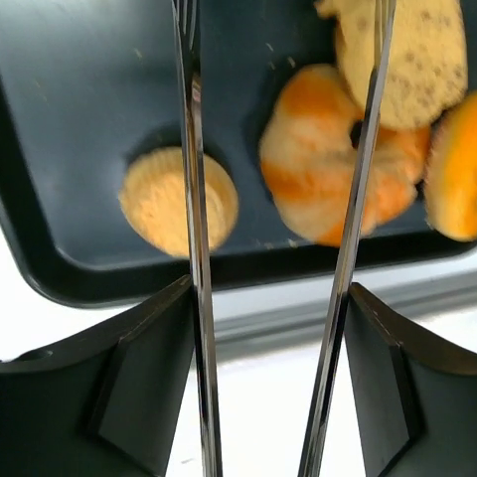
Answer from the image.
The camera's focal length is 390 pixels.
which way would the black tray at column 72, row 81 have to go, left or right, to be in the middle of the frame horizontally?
Right
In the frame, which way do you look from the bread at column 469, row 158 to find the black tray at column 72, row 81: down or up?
Up
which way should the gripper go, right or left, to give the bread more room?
Left
